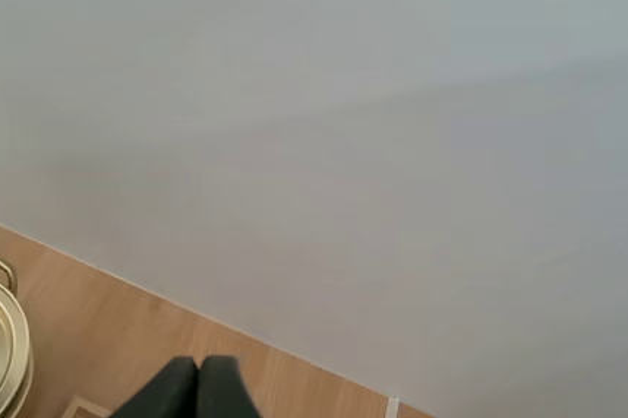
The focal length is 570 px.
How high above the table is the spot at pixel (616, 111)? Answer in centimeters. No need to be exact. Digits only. 37
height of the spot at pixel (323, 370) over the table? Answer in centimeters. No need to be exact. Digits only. 0
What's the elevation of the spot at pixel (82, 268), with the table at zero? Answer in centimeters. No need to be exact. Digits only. 0
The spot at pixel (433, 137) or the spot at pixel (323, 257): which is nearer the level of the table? spot at pixel (323, 257)
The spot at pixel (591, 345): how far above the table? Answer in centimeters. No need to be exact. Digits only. 18
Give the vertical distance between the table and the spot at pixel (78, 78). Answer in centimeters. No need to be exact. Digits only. 23
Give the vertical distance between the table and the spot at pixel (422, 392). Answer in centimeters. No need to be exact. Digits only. 3
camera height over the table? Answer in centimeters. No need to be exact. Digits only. 51
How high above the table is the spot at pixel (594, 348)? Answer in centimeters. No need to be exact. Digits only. 18
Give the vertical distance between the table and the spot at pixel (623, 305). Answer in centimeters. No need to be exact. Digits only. 23
